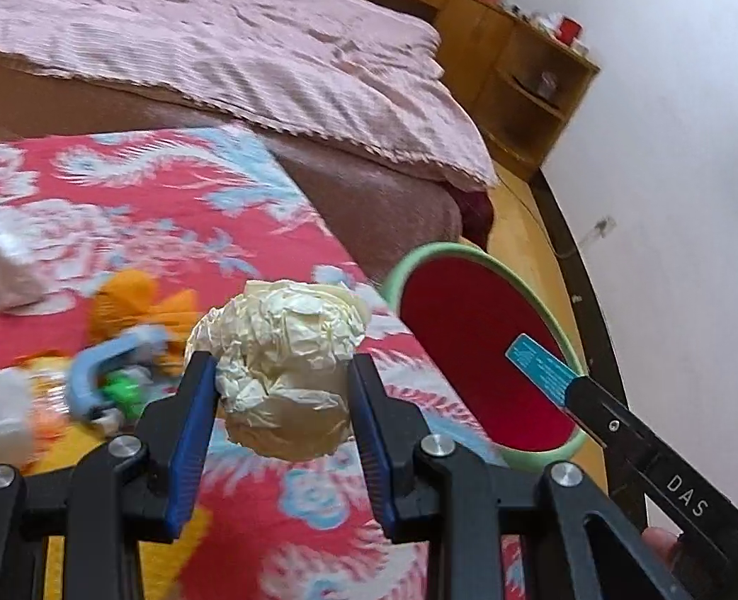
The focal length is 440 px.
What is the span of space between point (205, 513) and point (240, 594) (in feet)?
0.148

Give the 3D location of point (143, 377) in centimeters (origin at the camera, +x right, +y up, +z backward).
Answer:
(-11.1, -4.2, -19.6)

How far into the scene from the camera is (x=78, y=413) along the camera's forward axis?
0.151 meters

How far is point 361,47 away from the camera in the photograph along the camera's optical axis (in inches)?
40.73

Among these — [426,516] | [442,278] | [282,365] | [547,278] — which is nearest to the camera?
[426,516]

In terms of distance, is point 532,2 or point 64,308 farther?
point 532,2

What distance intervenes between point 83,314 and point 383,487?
0.220 meters

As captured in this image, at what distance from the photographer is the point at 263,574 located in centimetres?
17.3

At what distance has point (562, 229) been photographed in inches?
73.85

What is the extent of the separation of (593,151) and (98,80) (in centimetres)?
198.0

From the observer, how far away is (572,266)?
1.709m

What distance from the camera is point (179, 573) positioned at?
0.512 ft

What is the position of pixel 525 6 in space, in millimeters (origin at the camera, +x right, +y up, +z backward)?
(1251, 2030, -2486)

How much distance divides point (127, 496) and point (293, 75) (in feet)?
2.466

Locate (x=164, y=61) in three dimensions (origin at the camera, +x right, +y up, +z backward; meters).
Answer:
(-0.347, 0.419, -0.618)

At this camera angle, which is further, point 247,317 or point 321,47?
point 321,47

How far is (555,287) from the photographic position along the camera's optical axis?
1.667 meters

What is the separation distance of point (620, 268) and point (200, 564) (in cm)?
162.9

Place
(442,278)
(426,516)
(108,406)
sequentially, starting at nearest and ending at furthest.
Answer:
(426,516)
(108,406)
(442,278)

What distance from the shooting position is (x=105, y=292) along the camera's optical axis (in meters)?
0.201

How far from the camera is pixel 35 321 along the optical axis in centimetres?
19.6

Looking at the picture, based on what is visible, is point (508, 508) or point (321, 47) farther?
point (321, 47)

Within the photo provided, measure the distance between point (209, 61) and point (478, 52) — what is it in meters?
2.272
